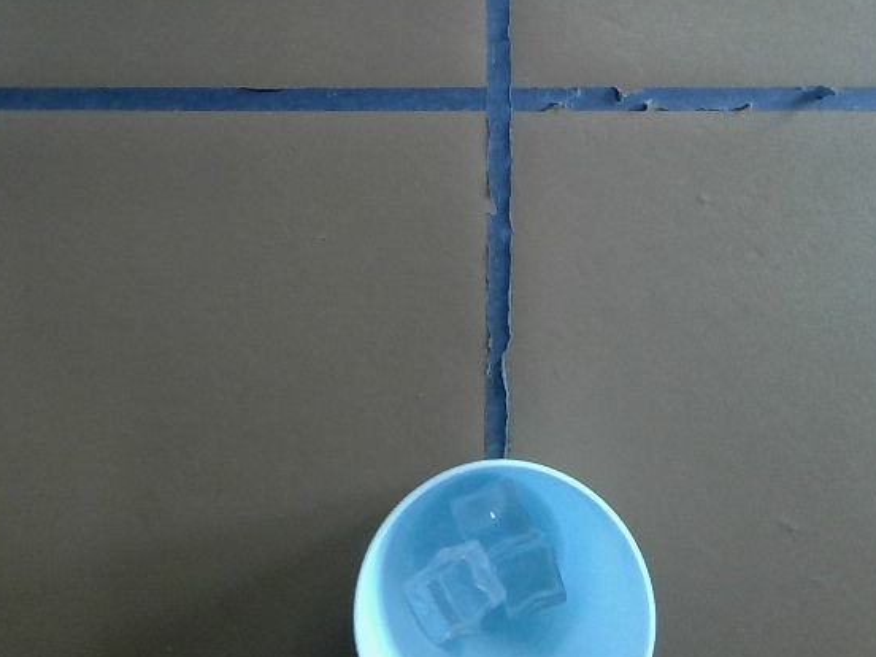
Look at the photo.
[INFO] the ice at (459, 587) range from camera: 25.9 cm
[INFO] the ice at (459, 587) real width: 3.1 cm
